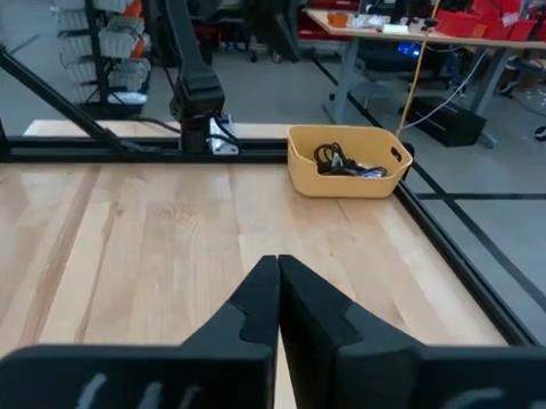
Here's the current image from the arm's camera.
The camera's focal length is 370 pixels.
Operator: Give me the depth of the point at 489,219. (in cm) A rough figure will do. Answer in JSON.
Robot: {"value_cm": 214}
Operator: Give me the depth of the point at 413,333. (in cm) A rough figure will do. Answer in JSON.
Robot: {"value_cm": 44}
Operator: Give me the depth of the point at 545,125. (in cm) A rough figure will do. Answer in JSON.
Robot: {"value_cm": 341}
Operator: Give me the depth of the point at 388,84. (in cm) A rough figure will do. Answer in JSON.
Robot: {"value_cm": 358}
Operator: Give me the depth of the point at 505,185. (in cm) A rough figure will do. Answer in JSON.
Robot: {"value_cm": 247}
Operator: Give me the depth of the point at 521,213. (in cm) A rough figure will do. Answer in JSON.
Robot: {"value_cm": 224}
